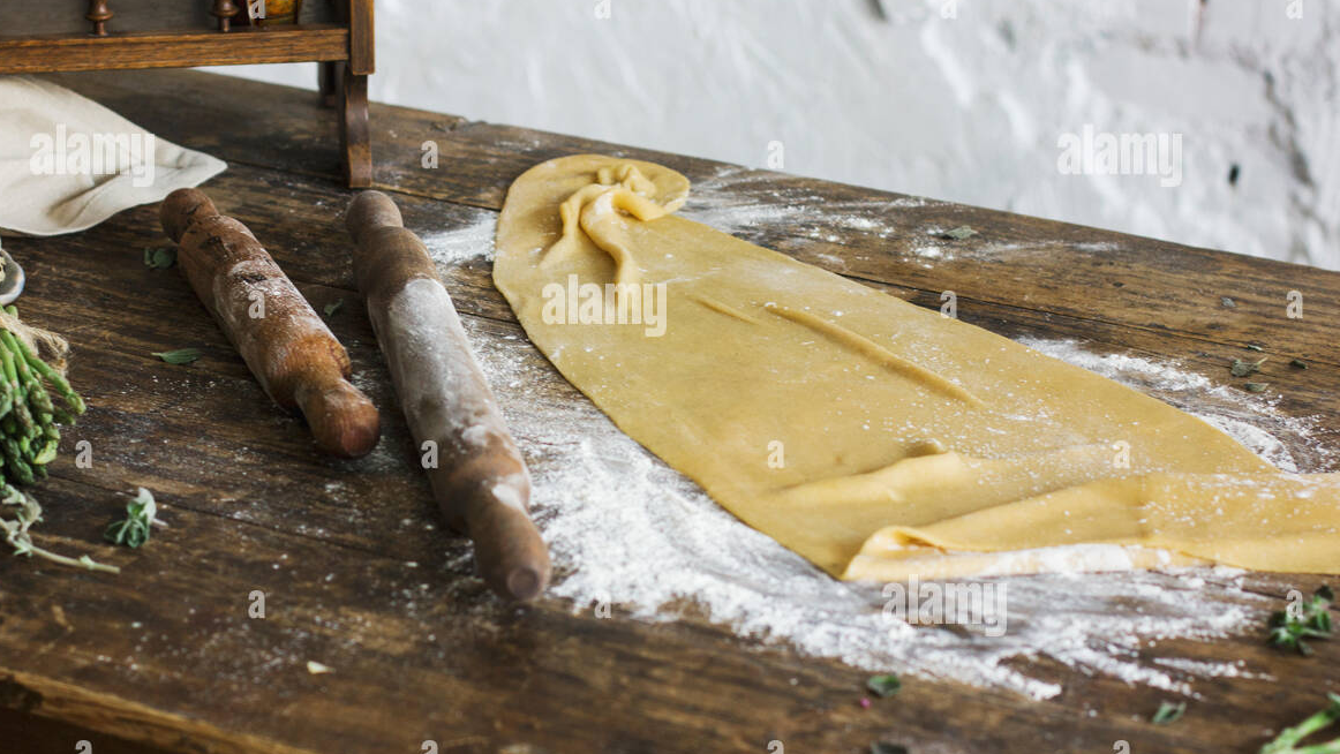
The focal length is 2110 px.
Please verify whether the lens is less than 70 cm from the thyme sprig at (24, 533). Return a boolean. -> false
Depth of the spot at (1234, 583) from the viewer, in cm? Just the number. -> 100
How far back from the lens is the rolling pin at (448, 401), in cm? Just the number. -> 106
